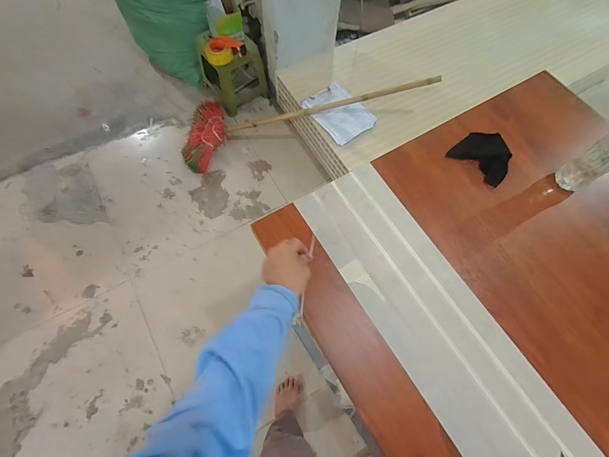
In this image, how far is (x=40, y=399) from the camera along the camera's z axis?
1166 mm

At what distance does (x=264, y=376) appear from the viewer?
0.397 meters

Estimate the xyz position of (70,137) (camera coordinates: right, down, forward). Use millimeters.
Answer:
(-1295, -502, 1672)

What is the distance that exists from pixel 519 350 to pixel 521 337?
0.023m

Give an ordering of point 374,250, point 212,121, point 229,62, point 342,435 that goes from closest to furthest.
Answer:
point 374,250, point 342,435, point 229,62, point 212,121

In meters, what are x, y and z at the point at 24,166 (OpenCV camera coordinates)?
(-1.424, -0.313, 1.535)

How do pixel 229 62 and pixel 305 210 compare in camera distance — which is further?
pixel 229 62

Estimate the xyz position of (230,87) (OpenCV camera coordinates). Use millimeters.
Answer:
(-386, -740, 1580)

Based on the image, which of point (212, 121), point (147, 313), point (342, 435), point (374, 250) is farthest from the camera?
point (212, 121)

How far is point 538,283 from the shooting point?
579 millimetres

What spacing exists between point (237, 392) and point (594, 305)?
66.5 cm

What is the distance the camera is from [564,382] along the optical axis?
0.513 meters

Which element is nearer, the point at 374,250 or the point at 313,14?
the point at 374,250

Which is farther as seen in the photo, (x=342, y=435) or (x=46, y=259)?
(x=46, y=259)

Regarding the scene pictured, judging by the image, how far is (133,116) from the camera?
1718 mm

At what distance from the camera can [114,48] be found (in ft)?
6.214

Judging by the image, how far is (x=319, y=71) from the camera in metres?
1.615

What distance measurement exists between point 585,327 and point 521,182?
296mm

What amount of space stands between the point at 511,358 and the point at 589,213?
14.62 inches

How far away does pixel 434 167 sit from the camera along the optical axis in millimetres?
664

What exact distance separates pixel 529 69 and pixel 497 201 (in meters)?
1.464

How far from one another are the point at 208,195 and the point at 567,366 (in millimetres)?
1448

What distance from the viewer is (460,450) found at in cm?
47.9
